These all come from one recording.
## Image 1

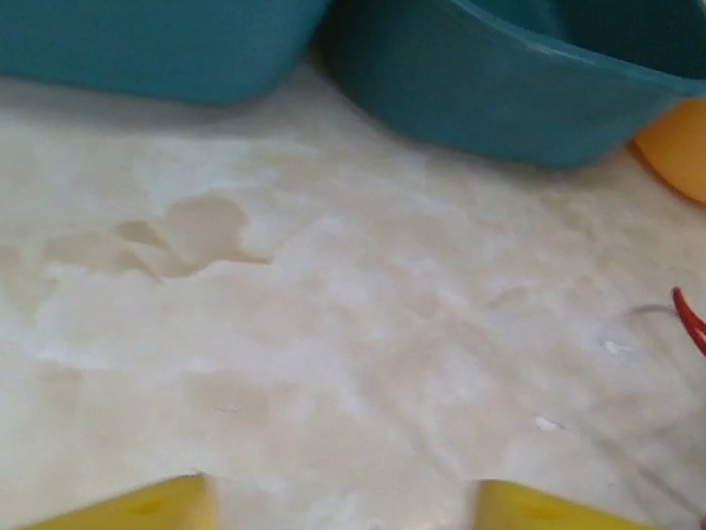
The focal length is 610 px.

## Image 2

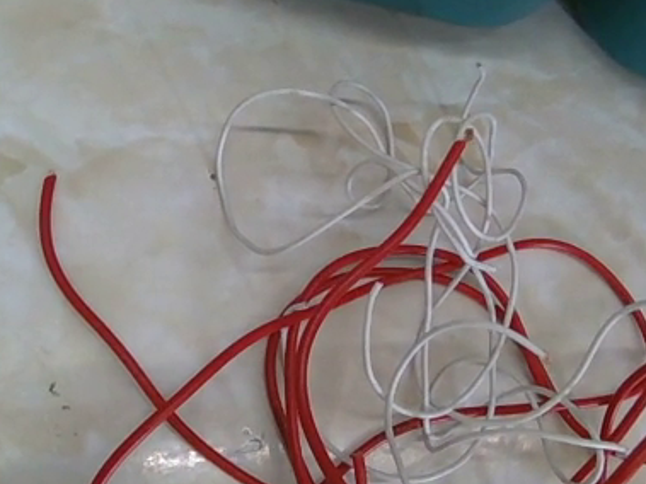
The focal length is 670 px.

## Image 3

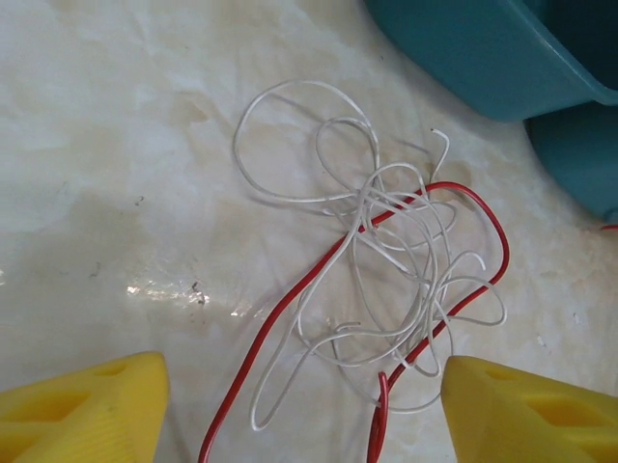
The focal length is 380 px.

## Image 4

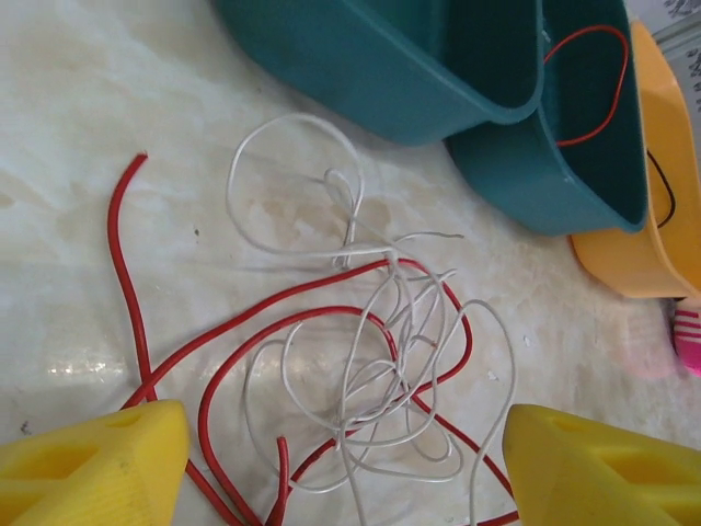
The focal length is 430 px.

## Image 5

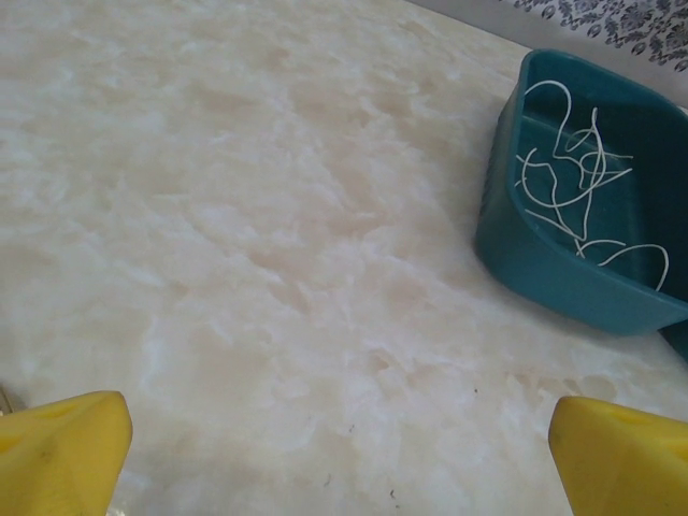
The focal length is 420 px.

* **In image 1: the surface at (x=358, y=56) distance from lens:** 8.6 inches
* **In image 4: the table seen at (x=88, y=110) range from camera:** 5.7 inches
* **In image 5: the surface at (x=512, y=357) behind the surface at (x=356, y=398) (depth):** 1.6 inches
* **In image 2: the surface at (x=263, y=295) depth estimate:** 8.2 inches
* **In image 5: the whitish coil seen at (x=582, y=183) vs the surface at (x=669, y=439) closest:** the surface at (x=669, y=439)
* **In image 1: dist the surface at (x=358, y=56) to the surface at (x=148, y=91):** 3.0 inches
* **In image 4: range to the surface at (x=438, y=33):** 10.7 inches
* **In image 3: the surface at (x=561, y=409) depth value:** 2.8 inches
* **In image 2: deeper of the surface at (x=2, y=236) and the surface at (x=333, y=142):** the surface at (x=333, y=142)
